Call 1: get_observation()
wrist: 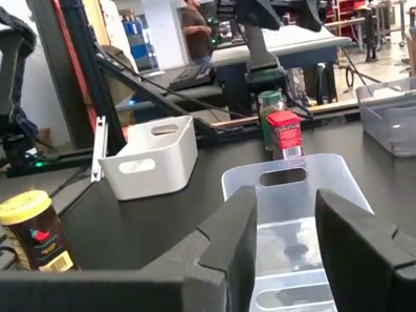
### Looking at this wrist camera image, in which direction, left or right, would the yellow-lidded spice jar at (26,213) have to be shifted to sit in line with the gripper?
right

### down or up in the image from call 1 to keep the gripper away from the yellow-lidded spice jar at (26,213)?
up

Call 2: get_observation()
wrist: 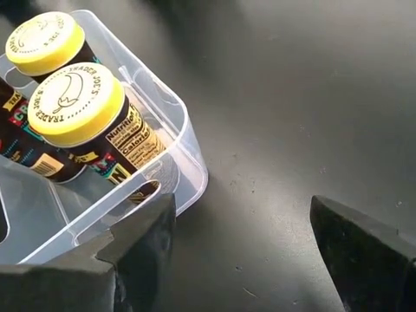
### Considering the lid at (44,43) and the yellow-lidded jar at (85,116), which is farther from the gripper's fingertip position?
the lid

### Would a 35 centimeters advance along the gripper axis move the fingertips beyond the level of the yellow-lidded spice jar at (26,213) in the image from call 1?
yes

